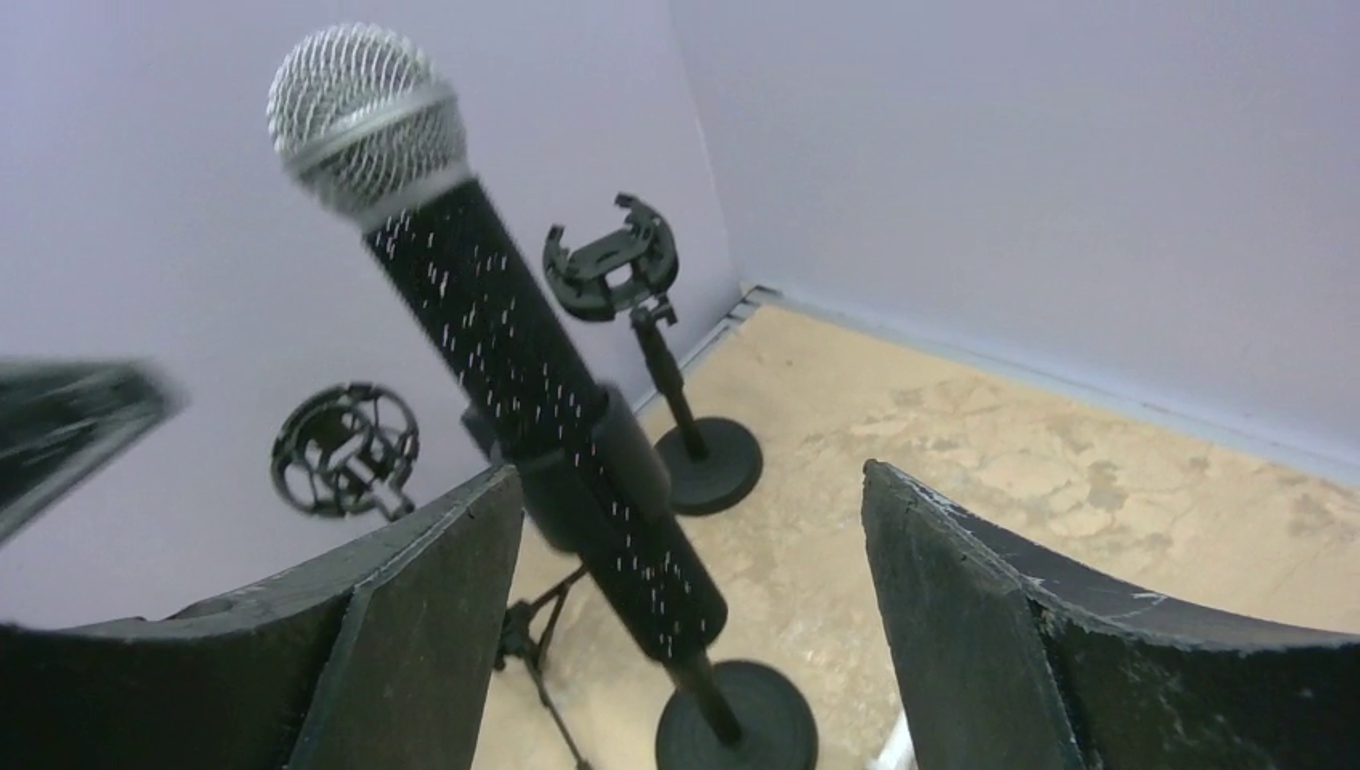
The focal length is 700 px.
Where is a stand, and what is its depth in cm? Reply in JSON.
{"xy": [706, 448], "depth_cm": 64.6}
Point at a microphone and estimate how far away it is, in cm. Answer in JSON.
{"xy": [366, 121], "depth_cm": 17.7}
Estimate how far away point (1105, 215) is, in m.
0.51
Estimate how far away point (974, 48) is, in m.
0.50
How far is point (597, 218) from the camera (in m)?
0.68
